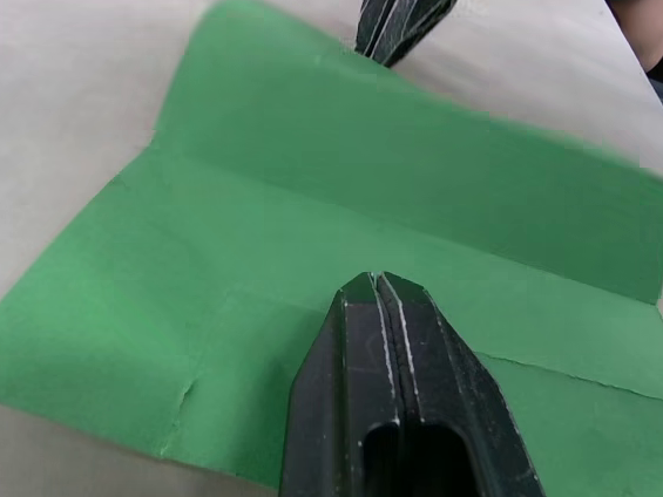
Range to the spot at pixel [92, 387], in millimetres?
It's 75 millimetres away.
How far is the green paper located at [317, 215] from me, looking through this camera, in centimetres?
The camera is 11.6 centimetres from the green paper located at [317, 215].
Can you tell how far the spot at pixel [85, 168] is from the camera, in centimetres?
11.5 centimetres, roughly.
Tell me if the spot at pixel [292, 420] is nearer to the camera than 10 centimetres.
Yes.
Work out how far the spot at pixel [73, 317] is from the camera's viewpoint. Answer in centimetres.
8.1 centimetres.
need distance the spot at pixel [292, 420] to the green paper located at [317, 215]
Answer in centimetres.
Around 6.4 centimetres, point to point.
